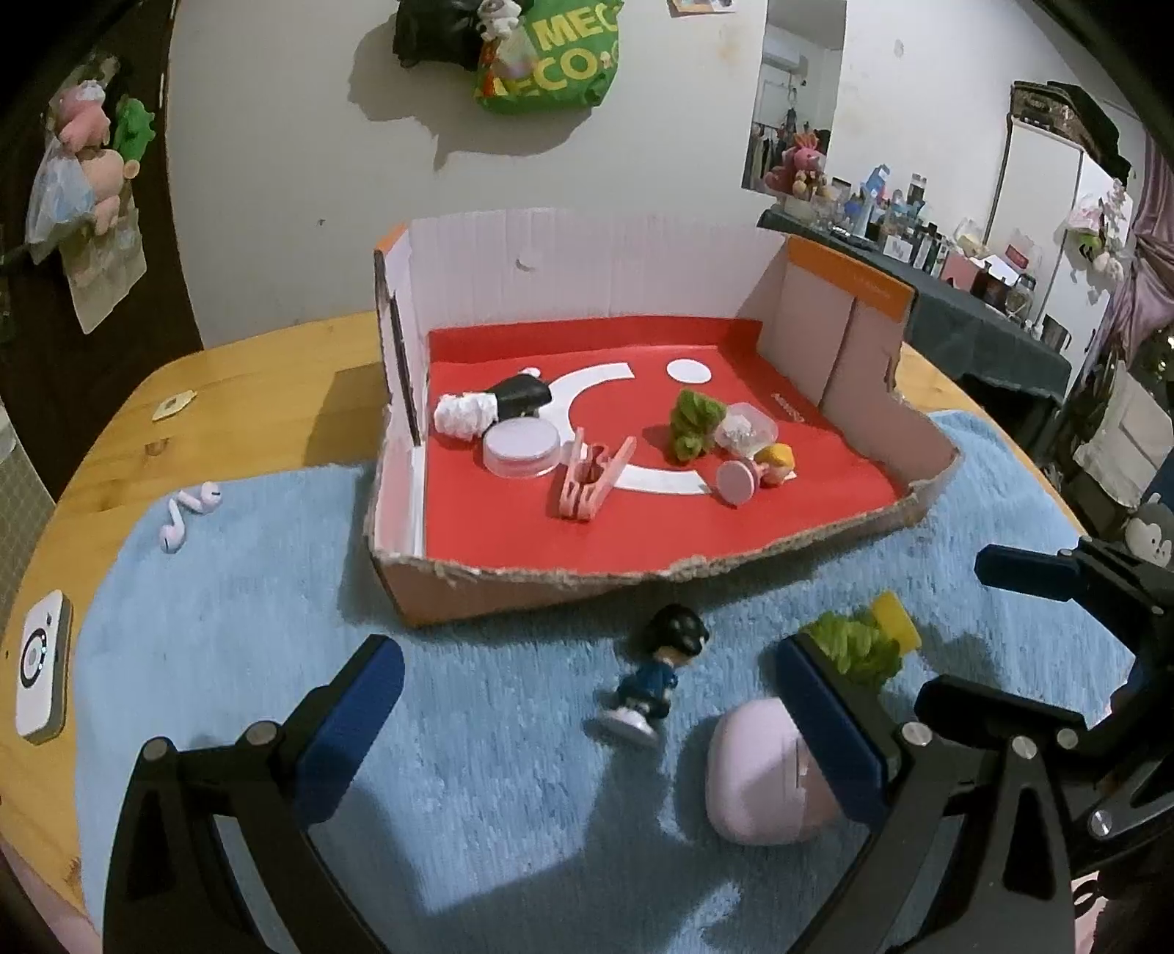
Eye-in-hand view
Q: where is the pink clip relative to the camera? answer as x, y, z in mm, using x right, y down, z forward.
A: (0, -10, 194)
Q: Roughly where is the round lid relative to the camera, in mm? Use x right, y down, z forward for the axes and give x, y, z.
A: (-32, -30, 217)
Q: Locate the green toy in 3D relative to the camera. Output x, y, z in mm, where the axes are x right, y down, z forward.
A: (54, -45, 228)
